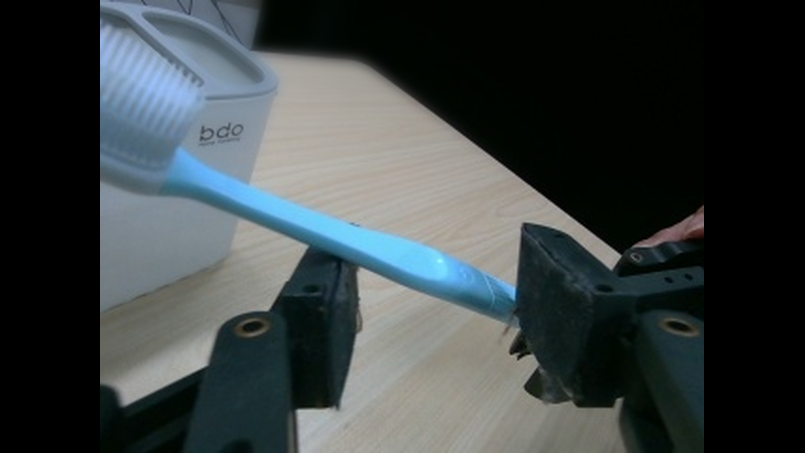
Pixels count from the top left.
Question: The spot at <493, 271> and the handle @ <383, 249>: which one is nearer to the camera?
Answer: Pretty sure it's the handle @ <383, 249>.

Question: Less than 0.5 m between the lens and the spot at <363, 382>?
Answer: yes

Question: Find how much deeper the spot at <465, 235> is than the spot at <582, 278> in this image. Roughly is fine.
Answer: Around 0.30 m, I think.

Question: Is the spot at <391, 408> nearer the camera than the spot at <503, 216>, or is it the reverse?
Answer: It's the spot at <391, 408>.

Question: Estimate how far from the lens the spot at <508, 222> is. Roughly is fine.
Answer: Close to 0.43 m.

